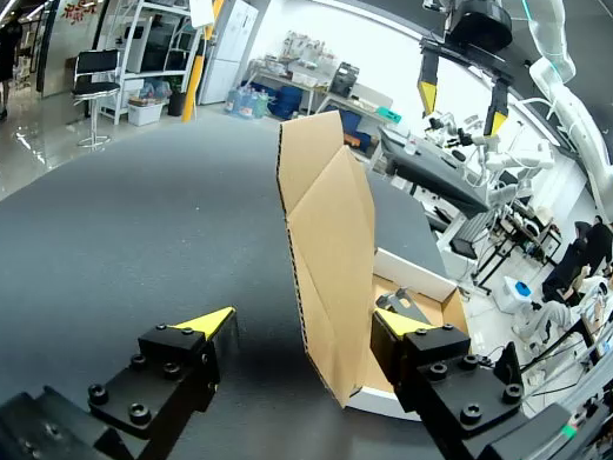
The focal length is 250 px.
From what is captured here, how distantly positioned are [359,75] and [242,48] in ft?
7.23

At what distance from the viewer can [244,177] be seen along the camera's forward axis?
16.48 inches

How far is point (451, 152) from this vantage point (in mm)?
3719

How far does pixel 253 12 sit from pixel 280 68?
1.26 meters

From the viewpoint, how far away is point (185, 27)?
228.5 cm

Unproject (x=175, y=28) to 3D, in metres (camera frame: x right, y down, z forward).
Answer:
(-1.642, -2.505, 2.013)

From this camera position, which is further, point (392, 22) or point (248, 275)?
point (392, 22)

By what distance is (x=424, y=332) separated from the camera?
0.226 ft

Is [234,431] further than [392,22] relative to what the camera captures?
No

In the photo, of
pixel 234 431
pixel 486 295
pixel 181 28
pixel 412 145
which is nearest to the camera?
pixel 234 431

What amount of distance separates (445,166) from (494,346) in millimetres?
1486

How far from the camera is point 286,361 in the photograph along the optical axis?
193 mm

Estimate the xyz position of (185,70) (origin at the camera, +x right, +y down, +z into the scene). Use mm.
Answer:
(-1713, -2244, 2668)

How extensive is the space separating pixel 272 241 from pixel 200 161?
0.23 m

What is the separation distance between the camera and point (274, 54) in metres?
4.02

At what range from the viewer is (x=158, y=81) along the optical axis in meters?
2.30

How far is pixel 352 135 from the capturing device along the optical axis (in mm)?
4209

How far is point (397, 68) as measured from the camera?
3.72m

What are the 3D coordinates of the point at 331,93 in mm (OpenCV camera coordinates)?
(431, -2365, 3843)

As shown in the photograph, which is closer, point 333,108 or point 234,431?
point 234,431

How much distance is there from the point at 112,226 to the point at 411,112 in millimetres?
4980

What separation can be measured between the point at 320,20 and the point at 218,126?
4769 mm

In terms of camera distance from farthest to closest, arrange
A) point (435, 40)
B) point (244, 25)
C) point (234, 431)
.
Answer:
point (244, 25), point (435, 40), point (234, 431)
